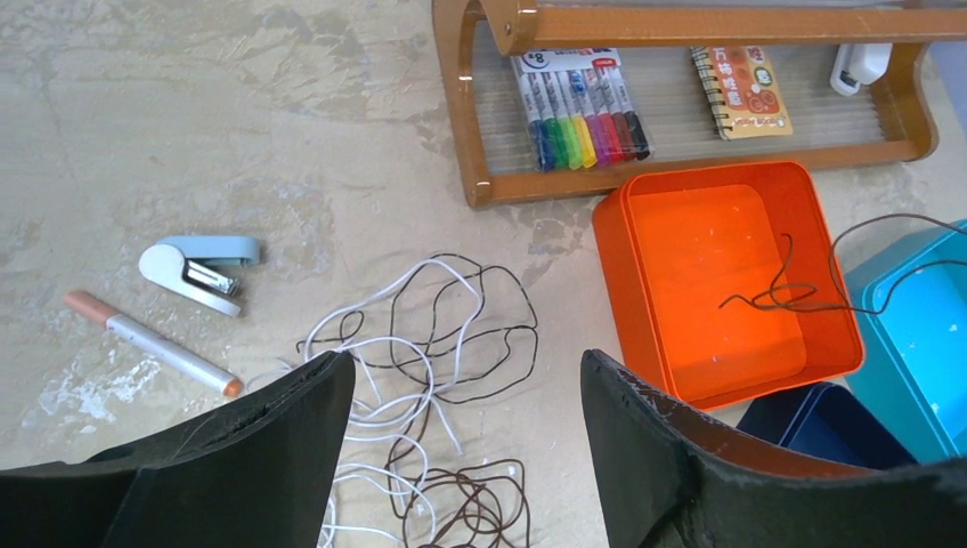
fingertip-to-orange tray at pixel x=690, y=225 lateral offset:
Right: 19 centimetres.
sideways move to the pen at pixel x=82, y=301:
Left: 26 centimetres.
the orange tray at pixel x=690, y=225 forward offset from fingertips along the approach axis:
26 centimetres.
